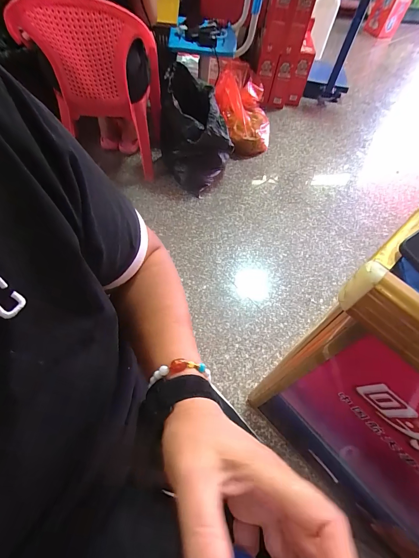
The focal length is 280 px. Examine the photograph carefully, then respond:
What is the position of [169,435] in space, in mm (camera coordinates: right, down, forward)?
(-28, 109, 196)

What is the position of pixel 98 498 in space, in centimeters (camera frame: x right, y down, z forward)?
(-12.0, 23.9, 30.9)

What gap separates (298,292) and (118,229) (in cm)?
92.4

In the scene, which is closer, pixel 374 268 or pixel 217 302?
pixel 374 268

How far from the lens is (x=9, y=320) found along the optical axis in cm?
17.4

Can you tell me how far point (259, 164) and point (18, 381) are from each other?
1.465 m

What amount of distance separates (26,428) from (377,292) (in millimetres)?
317

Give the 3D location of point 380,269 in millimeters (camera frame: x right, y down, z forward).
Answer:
(170, -9, 282)

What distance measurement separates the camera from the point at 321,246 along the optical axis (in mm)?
1194

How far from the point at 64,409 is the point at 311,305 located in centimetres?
96.7

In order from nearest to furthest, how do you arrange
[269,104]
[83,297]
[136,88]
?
1. [83,297]
2. [136,88]
3. [269,104]

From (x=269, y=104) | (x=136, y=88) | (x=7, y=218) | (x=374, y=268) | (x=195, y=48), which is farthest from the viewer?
(x=269, y=104)

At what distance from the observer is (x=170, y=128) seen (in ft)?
3.874

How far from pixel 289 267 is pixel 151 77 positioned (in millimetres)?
878

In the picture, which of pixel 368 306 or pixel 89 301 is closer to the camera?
pixel 89 301

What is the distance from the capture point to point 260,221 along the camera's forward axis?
1.241 meters

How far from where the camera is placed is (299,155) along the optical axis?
148.2 centimetres

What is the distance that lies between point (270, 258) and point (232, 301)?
25.8 centimetres

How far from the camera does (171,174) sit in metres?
1.283

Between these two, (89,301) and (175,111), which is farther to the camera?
(175,111)

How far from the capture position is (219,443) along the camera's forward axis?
0.614 feet

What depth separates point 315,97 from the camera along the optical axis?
170.7 cm

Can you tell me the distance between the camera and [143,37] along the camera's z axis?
2.885 ft
